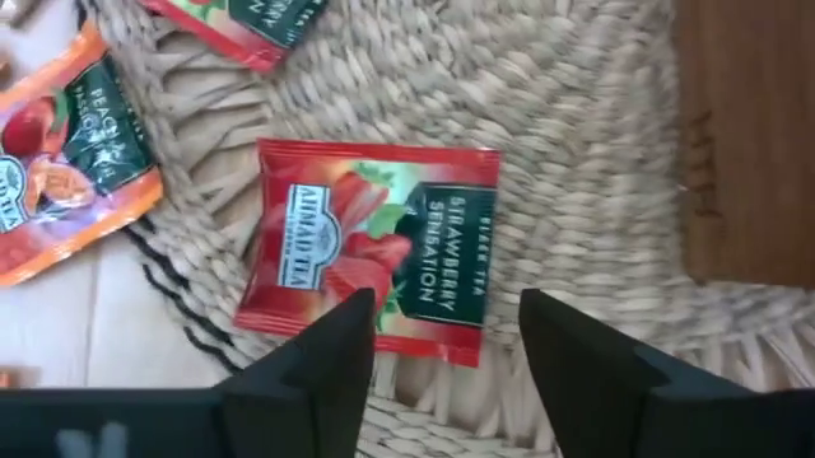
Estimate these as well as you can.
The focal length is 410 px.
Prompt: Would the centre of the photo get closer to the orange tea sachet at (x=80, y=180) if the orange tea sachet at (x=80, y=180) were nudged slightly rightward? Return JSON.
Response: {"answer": "yes"}

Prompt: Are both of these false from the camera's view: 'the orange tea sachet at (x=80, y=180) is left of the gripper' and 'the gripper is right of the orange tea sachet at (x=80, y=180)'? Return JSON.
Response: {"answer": "no"}

